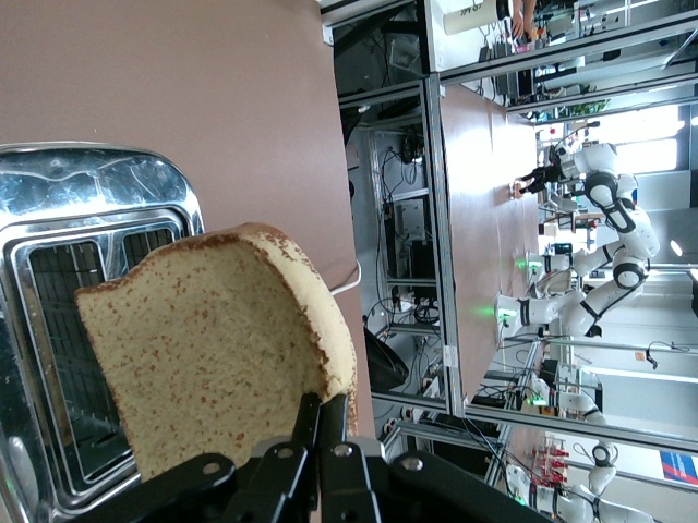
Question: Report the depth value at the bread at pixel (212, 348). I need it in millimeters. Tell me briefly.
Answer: From where the picture was taken, the bread at pixel (212, 348) is about 172mm away.

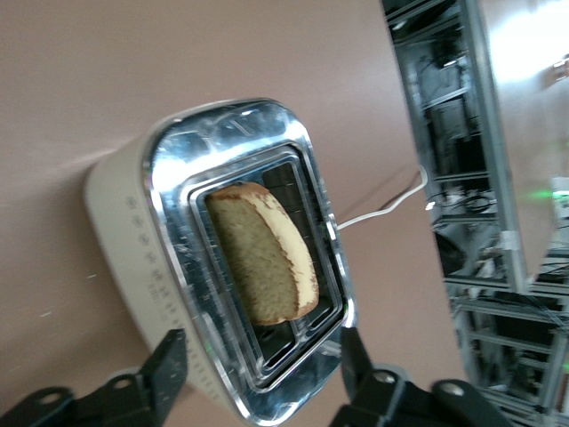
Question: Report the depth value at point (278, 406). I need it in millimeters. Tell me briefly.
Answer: From where the picture was taken, point (278, 406) is about 261mm away.

